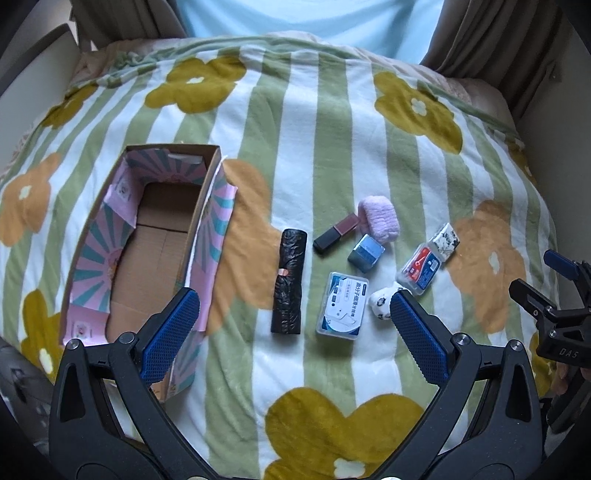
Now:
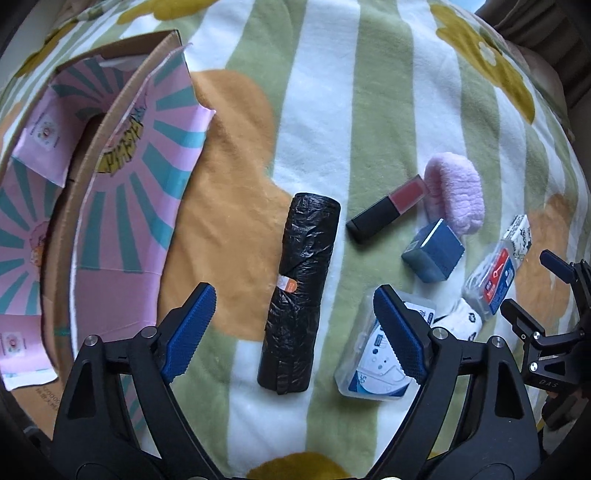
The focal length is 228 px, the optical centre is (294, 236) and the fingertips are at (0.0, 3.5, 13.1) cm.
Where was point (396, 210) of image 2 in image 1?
[339, 233]
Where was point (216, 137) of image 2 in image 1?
[238, 202]
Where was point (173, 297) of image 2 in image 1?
[220, 287]
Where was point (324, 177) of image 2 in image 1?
[299, 220]
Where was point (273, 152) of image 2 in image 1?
[270, 210]
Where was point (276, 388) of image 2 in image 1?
[281, 332]
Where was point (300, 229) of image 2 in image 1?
[287, 245]
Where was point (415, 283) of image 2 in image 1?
[357, 272]
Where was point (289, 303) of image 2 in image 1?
[285, 281]
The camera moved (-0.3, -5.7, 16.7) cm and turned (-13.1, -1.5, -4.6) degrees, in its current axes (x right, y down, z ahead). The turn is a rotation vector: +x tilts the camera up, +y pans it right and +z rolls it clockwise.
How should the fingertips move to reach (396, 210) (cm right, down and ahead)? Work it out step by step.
Match in image 1: (339, 233)
Lens distortion: too large to triangulate
Depth by eye ≈ 18.1 cm
Right of the camera ≈ 8.7 cm
Down from the camera ≈ -2.2 cm
Offset = (right, down, depth) − fingertips = (8.7, -2.2, 18.1) − (0.0, 3.5, 13.1) = (8.7, -5.7, 5.0) cm
Would the fingertips close on that exact spot? no
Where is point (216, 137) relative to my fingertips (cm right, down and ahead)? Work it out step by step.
Match in image 1: (238, 202)
Lens distortion: too large to triangulate
Depth by eye ≈ 19.9 cm
Right of the camera ≈ -7.6 cm
Down from the camera ≈ -9.7 cm
Offset = (right, down, depth) − fingertips = (-7.6, -9.7, 19.9) − (0.0, 3.5, 13.1) = (-7.6, -13.2, 6.8) cm
Would the fingertips close on that exact spot? no
